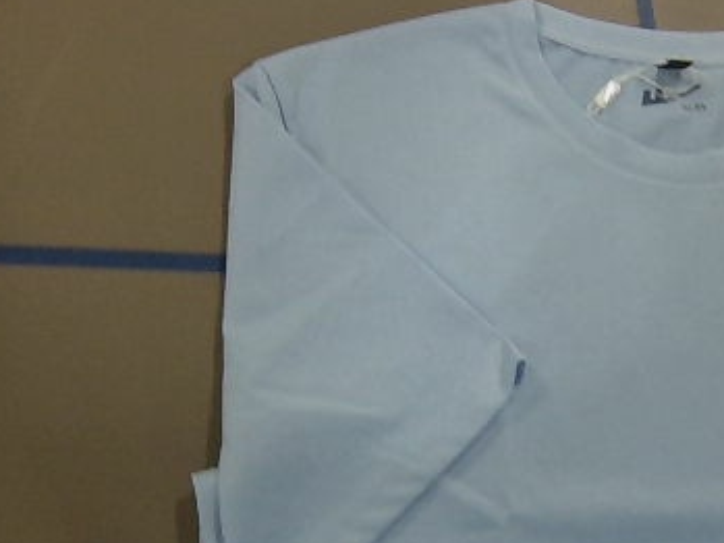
Q: The spot at (370, 537) nearer to the lens than the spot at (121, 13)? True or false?
A: true
Q: The spot at (583, 386) or the spot at (312, 5), farther from camera?
A: spot at (312, 5)
Q: what depth is the spot at (212, 148) at
Give it in meters.
A: 0.506
Q: Please determine how far apart the spot at (212, 148) and the spot at (496, 193) are. Give it in meters.
A: 0.149
Q: How far into the scene is the spot at (54, 442), counting from the camera, in meters?
A: 0.442
Q: Let me know the depth of the spot at (496, 193). Give it in meters.
A: 0.507
Q: What is the direct line distance between the spot at (121, 13) and the spot at (370, 537), in meters?
A: 0.304
